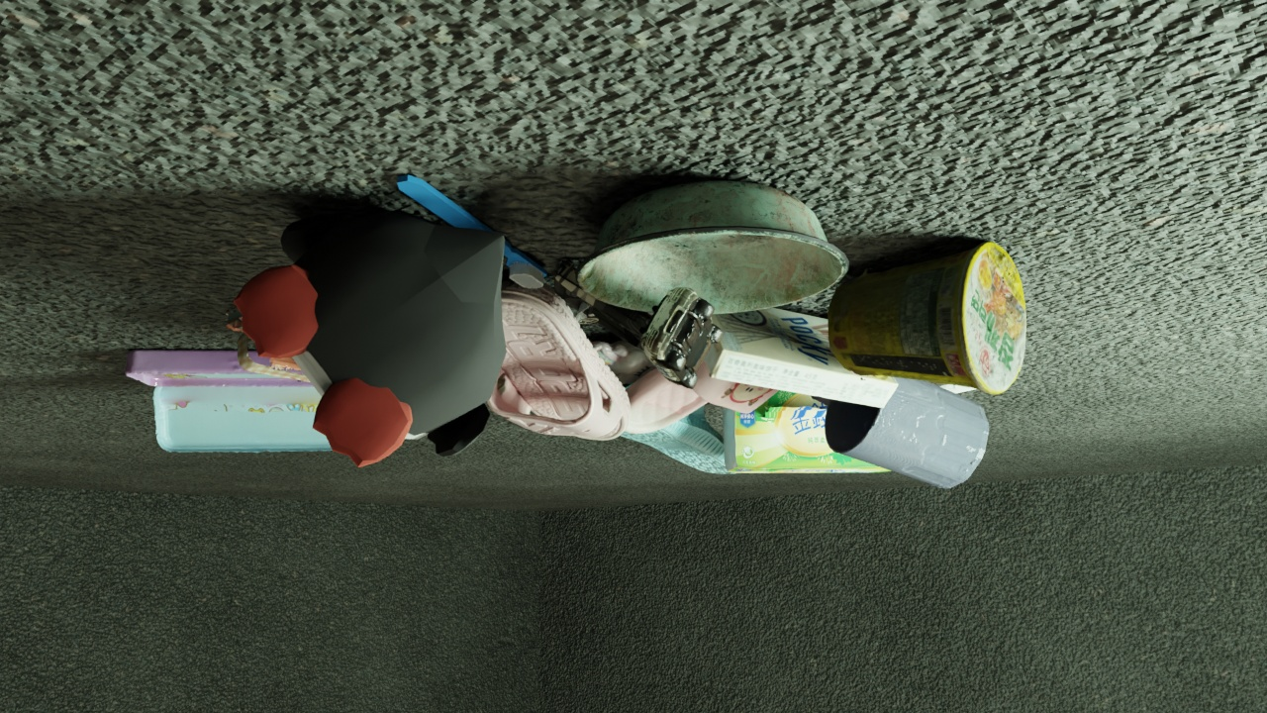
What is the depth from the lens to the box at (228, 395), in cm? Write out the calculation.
Opposite edges: (130, 355), (329, 449)
True size across the view ≈ 21.8 cm
Size in the image = √((329 − 130)² + (449 − 355)²) = 220 px
Focal length ≈ 910 px
Distance = focal length × true size / size in the image = 910 × 21.8 / 220 = 90.2 cm
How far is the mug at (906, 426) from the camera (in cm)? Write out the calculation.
Opposite edges: (830, 402), (984, 455)
True size across the view ≈ 13.8 cm
Size in the image = √((984 − 830)² + (455 − 402)²) = 163 px
Distance = focal length × true size / size in the image = 910 × 13.8 / 163 = 77.0 cm
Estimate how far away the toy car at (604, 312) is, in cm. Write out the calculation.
Opposite edges: (556, 266), (642, 336)
True size across the view ≈ 7.6 cm
Size in the image = √((642 − 556)² + (336 − 266)²) = 111 px
Distance = focal length × true size / size in the image = 910 × 7.6 / 111 = 62.3 cm
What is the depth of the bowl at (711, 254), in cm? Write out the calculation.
Opposite edges: (582, 264), (847, 263)
True size across the view ≈ 15.6 cm
Size in the image = √((847 − 582)² + (264 − 263)²) = 265 px
Distance = focal length × true size / size in the image = 910 × 15.6 / 265 = 53.6 cm
